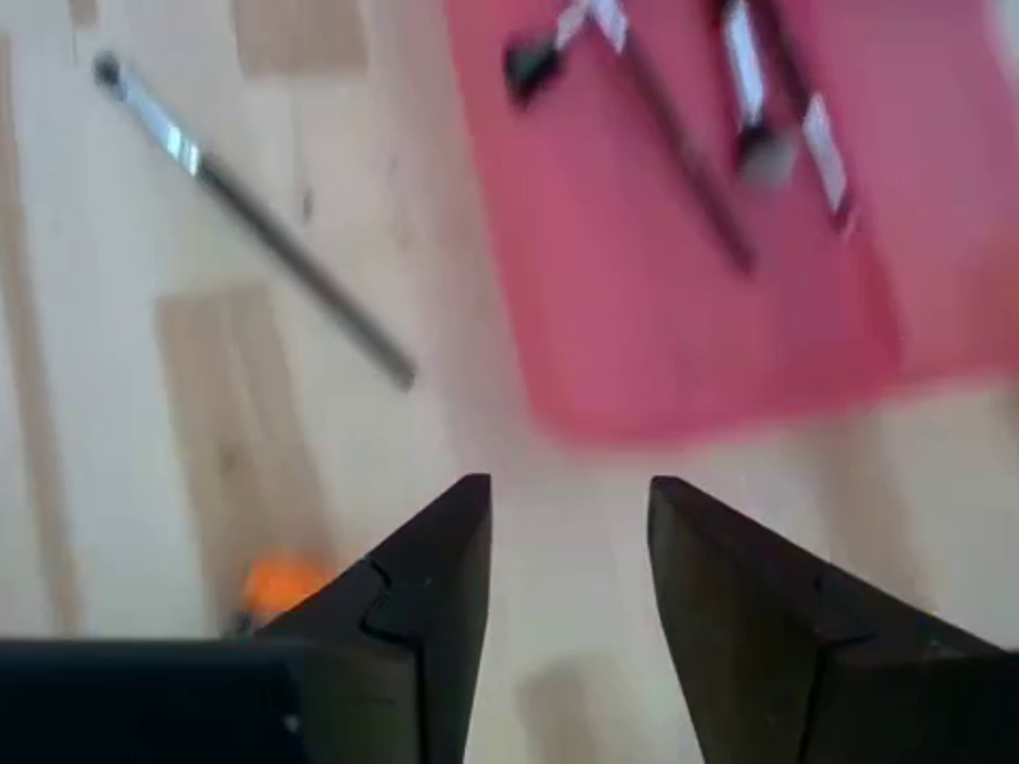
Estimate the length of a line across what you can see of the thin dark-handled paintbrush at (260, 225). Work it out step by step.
Physical size ~ 15.5 cm
Edge pixels: (99, 60), (412, 380)
Apparent size = sqrt((412 - 99)**2 + (380 - 60)**2) = 448 px
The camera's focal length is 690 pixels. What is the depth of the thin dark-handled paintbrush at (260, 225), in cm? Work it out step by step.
Distance from the camera = focal length * physical size / apparent size = 690 * 15.5 / 448 = 23.9 cm
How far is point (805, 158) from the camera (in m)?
0.294
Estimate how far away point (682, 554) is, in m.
0.087
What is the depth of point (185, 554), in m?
0.217
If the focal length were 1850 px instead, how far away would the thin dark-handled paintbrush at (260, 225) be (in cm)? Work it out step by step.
Distance from the camera = focal length * physical size / apparent size = 1850 * 15.5 / 448 = 64.0 cm
